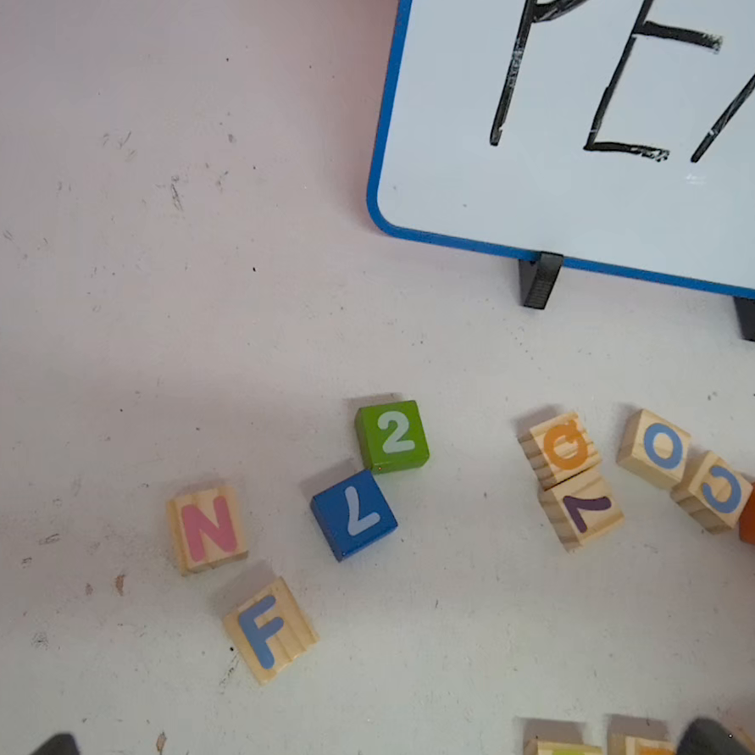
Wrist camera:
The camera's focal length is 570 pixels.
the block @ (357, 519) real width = 0.031 m
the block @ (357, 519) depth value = 0.255 m
